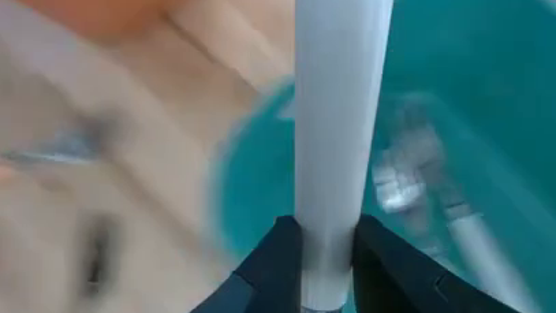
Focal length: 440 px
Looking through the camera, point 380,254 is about 3.2 in away.
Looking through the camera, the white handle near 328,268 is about 4.0 in away.
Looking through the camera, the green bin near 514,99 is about 9.8 in away.
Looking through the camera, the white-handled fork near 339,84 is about 3.2 in away.
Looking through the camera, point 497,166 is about 11.6 in away.
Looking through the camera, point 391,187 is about 11.7 in away.
